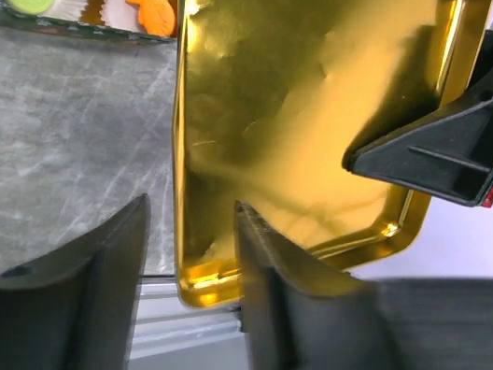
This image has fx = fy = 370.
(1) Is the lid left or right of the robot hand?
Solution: right
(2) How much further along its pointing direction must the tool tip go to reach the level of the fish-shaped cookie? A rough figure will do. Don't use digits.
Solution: twenty-seven centimetres
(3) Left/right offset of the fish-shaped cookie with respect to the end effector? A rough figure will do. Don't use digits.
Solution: five centimetres to the left
